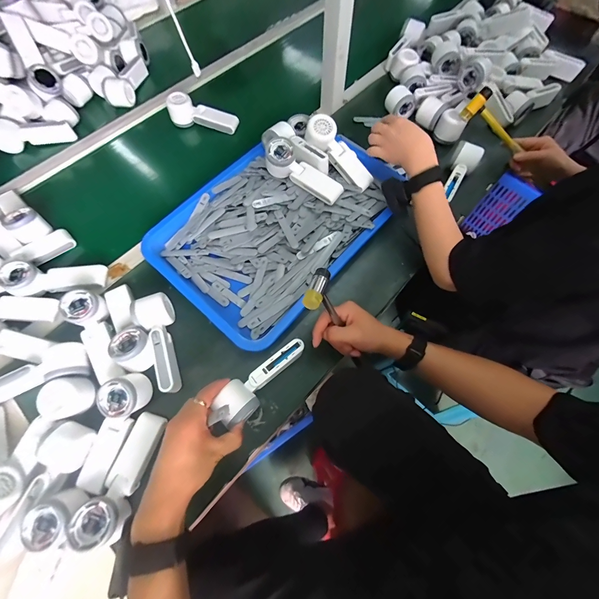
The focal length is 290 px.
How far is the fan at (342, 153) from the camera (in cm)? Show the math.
Opposite edges: (309, 119), (372, 182)
True size: about 17.6 cm
Apparent size = sqrt((372 - 309)^2 + (182 - 119)^2) = 89 px
Distance from the camera = focal length * true size / apparent size = 290 * 17.6 / 89 = 57.3 cm
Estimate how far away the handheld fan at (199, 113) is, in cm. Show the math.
Opposite edges: (166, 100), (235, 132)
True size: about 18.3 cm
Apparent size = sqrt((235 - 166)^2 + (132 - 100)^2) = 76 px
Distance from the camera = focal length * true size / apparent size = 290 * 18.3 / 76 = 69.8 cm
